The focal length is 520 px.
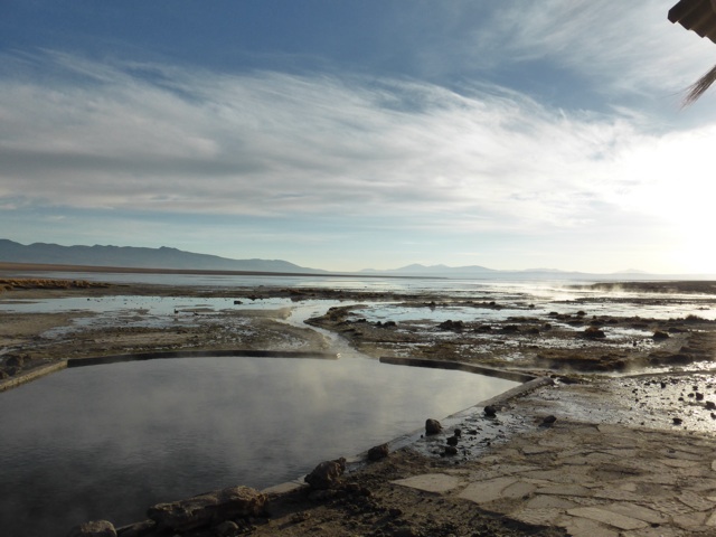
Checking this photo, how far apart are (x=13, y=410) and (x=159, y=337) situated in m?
9.69

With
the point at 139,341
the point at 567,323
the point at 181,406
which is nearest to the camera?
the point at 181,406

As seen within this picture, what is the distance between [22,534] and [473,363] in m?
11.1

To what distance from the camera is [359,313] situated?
31.1 meters

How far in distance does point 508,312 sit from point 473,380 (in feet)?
76.3

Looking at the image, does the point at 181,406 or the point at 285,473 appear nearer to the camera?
the point at 285,473

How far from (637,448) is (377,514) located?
376 cm

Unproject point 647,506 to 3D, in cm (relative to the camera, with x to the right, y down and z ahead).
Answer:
(268, 220, 482)

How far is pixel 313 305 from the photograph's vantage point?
38.7 meters

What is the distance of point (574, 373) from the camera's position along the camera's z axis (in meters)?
13.2

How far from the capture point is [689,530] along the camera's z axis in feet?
14.1

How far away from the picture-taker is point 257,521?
15.8 ft

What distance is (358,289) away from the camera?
75.4 metres

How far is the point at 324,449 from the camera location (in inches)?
284

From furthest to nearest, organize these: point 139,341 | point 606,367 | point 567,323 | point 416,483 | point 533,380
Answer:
1. point 567,323
2. point 139,341
3. point 606,367
4. point 533,380
5. point 416,483

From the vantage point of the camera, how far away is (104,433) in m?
7.73

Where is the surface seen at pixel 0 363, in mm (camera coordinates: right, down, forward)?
(-8655, 2289, 12602)

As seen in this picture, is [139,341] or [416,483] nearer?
[416,483]

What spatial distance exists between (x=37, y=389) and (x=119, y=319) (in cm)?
1497

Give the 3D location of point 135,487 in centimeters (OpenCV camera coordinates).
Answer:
(-251, 247, 588)

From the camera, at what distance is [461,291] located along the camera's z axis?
7156cm

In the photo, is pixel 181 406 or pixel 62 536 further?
pixel 181 406

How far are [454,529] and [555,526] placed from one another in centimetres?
86
